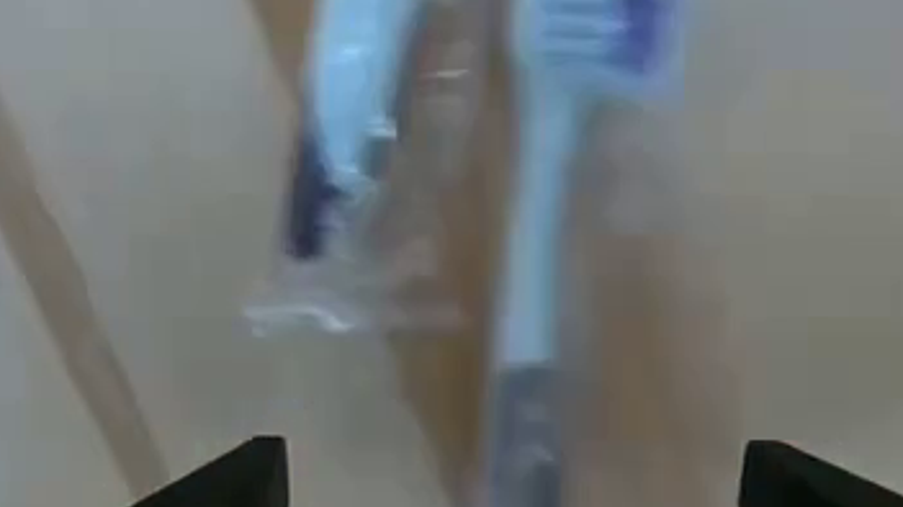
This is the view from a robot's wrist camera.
Q: how far up or down should you move the gripper, in its own frame, to line up on the white handle seen at (348, 42)? Answer in a sentence.
A: Jog 5.3 cm up.
Q: Sideways distance, fingertips to the white handle seen at (348, 42)? Answer in a sentence.
A: I'd say 2.1 cm to the left.
